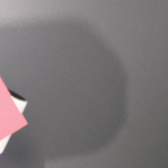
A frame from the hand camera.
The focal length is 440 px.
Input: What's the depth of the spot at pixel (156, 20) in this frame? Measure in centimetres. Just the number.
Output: 18.0
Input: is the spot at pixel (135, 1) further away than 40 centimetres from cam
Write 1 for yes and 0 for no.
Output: 0
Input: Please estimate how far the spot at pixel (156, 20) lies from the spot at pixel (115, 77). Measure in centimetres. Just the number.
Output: 2.8
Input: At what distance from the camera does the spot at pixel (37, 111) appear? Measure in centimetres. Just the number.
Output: 17.0
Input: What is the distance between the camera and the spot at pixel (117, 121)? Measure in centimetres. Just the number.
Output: 18.5
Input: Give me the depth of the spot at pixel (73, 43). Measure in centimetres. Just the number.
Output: 16.8
